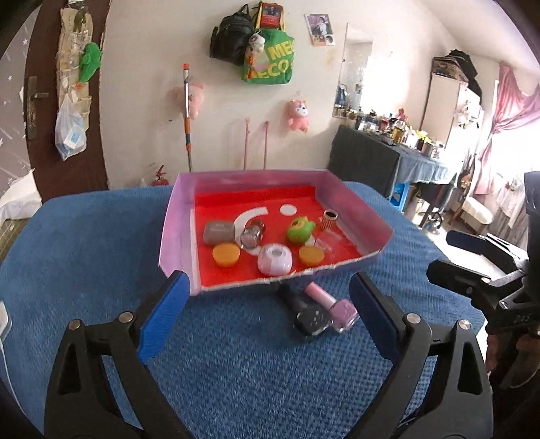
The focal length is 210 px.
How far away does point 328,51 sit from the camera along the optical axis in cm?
116.5

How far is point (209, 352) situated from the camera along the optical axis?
175mm

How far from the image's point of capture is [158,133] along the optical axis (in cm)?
119.3

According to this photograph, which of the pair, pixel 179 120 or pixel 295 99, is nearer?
pixel 179 120

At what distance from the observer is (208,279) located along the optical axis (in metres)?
0.252

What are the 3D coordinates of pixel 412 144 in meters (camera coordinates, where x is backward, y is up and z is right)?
(-1.532, 0.674, 1.360)

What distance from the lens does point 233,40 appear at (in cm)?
84.8

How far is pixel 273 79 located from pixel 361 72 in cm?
88.2

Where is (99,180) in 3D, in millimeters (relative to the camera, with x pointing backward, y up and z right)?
(-1073, 240, -1158)

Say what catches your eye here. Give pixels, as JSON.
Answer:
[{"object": "box", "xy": [176, 215]}]

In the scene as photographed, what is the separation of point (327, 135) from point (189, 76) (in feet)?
3.790

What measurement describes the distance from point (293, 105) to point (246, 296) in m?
1.397

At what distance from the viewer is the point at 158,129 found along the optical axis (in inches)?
46.25

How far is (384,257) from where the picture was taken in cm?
32.6

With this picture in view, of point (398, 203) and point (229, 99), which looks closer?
point (229, 99)

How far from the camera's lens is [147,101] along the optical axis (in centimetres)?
103.7

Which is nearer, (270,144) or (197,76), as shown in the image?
(197,76)

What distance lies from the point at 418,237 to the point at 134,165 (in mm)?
1622
